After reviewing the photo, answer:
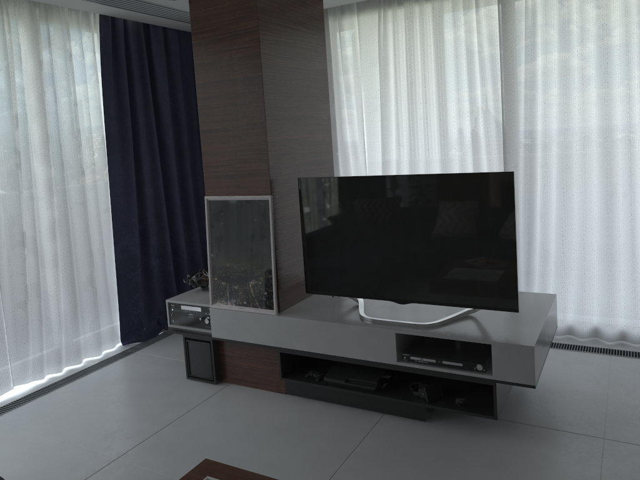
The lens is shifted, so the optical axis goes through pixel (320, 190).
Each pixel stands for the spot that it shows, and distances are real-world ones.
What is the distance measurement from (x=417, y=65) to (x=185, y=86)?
2101mm

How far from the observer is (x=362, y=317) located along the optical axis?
3058 millimetres

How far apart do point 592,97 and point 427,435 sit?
2.43 meters

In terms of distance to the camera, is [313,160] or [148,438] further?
[313,160]

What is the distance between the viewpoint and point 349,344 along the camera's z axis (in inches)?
118

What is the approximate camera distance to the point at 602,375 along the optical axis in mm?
3280

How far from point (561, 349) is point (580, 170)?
1.21 metres

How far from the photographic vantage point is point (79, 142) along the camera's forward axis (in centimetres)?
398

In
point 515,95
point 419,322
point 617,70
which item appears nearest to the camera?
point 419,322

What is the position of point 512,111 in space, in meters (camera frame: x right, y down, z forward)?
(1.36, -0.56, 3.90)

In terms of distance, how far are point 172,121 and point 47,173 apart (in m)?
1.34

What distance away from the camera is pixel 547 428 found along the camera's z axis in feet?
9.04

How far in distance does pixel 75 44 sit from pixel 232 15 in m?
1.53

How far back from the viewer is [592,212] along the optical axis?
375 centimetres

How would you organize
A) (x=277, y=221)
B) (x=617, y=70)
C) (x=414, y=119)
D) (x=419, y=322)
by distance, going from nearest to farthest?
(x=419, y=322) → (x=277, y=221) → (x=617, y=70) → (x=414, y=119)

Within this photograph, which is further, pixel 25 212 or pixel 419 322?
pixel 25 212

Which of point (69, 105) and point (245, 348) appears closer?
point (245, 348)

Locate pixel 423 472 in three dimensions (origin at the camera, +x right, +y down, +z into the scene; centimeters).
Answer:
(46, 126, 246)

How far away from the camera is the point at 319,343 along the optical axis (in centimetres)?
309

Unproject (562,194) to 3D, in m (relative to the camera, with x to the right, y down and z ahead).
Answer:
(1.66, 0.03, 3.78)

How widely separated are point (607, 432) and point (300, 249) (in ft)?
6.21

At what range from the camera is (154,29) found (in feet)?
15.3

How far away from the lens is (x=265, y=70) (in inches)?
125
